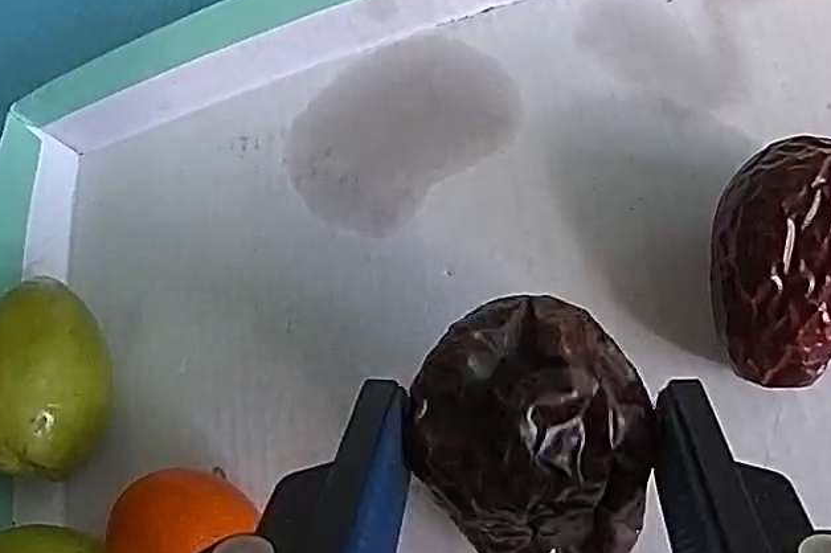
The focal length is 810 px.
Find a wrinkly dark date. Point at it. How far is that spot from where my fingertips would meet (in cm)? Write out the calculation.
Where the fingertips would meet: at (532, 419), depth ≈ 12.9 cm
Wrinkly dark date: at (532, 434), depth ≈ 10.2 cm
Forward = object depth - fingertip depth = 10.2 - 12.9 = -2.7 cm
Right of the fingertips ≈ 0.0 cm
Down from the fingertips ≈ -0.6 cm
Straight-line distance = sqrt(forward^2 + right^2 + down^2) = sqrt((-2.7)^2 + 0.0^2 + (-0.6)^2) = 2.8 cm
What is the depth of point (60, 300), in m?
0.171
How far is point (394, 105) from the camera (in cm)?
19.6
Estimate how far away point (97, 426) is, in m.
0.169
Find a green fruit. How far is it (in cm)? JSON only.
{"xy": [40, 363], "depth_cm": 15.7}
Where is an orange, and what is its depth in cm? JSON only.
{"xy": [172, 512], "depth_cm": 13.7}
